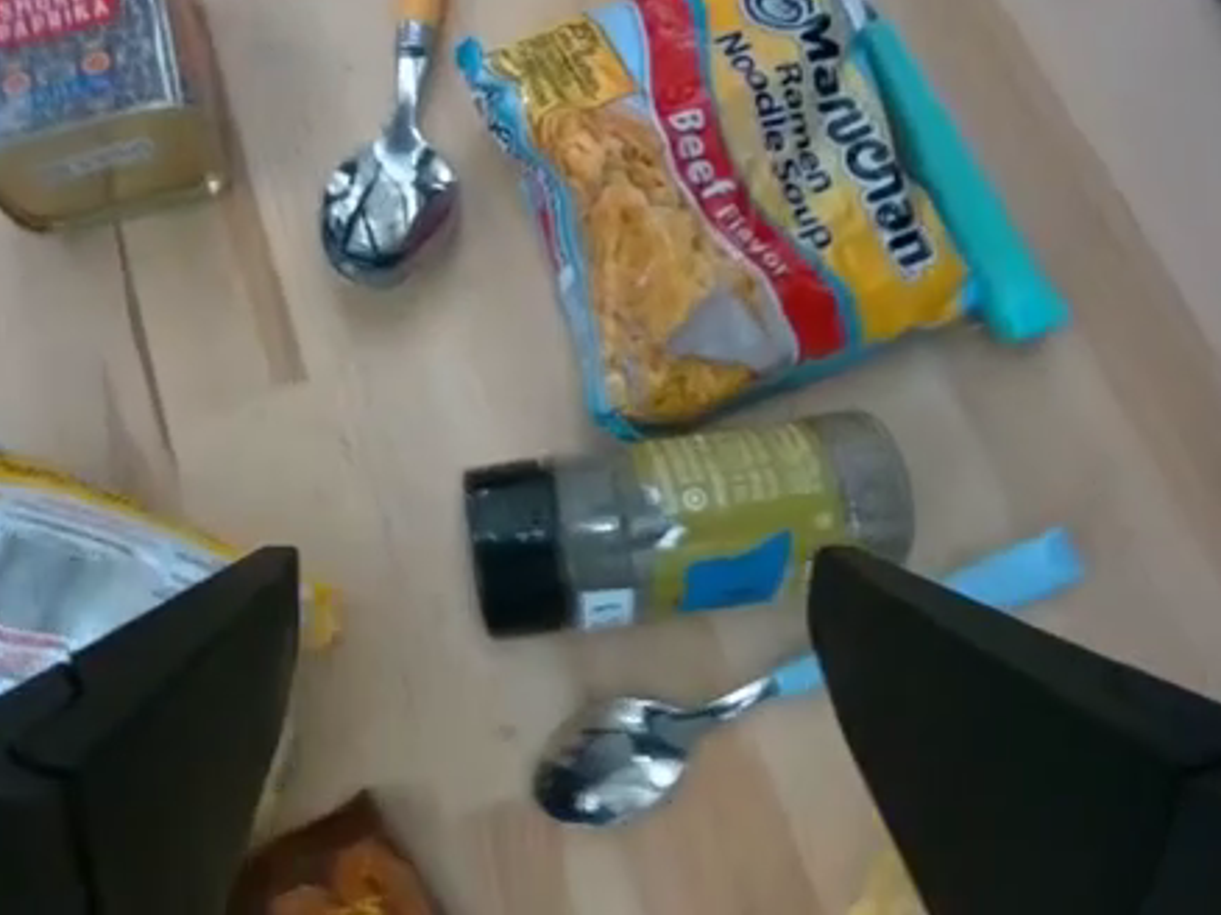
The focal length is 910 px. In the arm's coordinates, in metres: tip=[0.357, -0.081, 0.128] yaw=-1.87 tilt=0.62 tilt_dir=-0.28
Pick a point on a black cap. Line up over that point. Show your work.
Black cap: at (511, 495)
Where the gripper would land: (531, 628)
Error right in the image ≈ -0.005 m
Error up in the image ≈ 0.032 m
Image right, in the arm's axes = (cos(yaw), sin(yaw)) = (cos(-1.87), sin(-1.87)) = (-0.295, -0.956)
Image up, in the arm's axes = (-sin(yaw), cos(yaw)) = (0.956, -0.295)
Move = error right · image right + error up · image up = -0.005 · (-0.295, -0.956) + 0.032 · (0.956, -0.295) = (0.032, -0.005) m
Goal = tip + move = (0.357, -0.081) + (0.032, -0.005) = (0.389, -0.086) m
Length of the move = √(0.032² + (-0.005)²) = 0.032 m
Lined up before the move (within 0.02 m)? 0.032 ≥ 0.02, so no
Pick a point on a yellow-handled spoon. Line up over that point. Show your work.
Yellow-handled spoon: at (394, 182)
Where the gripper would land: (531, 628)
Error right in the image ≈ -0.037 m
Error up in the image ≈ 0.129 m
Image right, in the arm's axes = (cos(yaw), sin(yaw)) = (cos(-1.87), sin(-1.87)) = (-0.295, -0.956)
Image up, in the arm's axes = (-sin(yaw), cos(yaw)) = (0.956, -0.295)
Move = error right · image right + error up · image up = -0.037 · (-0.295, -0.956) + 0.129 · (0.956, -0.295) = (0.134, -0.003) m
Goal = tip + move = (0.357, -0.081) + (0.134, -0.003) = (0.491, -0.084) m
Length of the move = √(0.134² + (-0.003)²) = 0.134 m
Lined up before the move (within 0.02 m)? 0.134 ≥ 0.02, so no
